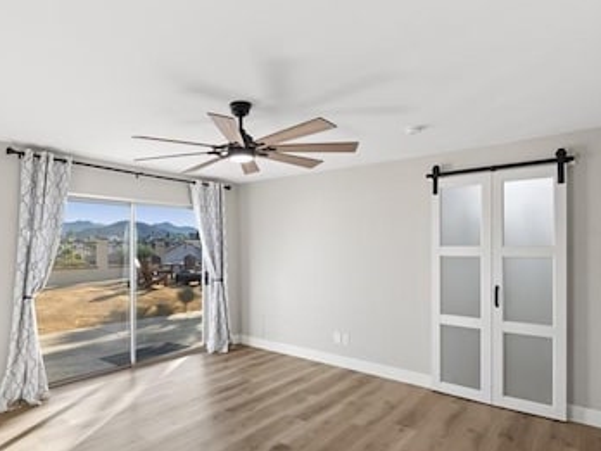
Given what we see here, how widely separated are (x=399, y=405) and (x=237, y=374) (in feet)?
5.88

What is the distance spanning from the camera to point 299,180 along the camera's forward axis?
224 inches

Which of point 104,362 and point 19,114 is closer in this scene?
point 19,114

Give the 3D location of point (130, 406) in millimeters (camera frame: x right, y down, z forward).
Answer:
(-1633, 1734, 3436)

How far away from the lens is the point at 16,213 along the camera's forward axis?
3.44 metres

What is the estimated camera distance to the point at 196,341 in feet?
18.5

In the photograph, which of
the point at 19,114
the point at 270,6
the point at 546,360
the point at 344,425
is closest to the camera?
the point at 270,6

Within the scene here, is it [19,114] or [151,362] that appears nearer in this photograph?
[19,114]

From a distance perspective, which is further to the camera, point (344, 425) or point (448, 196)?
point (448, 196)

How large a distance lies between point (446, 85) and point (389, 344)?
3078 mm

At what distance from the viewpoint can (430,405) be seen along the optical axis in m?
4.15

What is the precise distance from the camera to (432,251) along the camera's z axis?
472cm

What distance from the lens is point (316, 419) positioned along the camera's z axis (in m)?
3.57

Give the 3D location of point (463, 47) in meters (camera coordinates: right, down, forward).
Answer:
(0.79, -0.91, 2.40)

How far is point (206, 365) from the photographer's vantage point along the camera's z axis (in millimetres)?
4908

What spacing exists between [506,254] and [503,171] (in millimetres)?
800

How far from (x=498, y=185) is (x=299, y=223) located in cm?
232

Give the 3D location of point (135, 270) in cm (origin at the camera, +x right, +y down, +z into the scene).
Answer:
(-211, 57, 469)

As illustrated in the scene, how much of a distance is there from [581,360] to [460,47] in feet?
10.2

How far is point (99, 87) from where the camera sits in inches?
95.4

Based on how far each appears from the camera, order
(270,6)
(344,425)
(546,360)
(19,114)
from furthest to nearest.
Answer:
(546,360) → (344,425) → (19,114) → (270,6)

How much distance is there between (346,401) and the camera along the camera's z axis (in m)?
4.05

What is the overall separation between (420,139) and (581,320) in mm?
2112
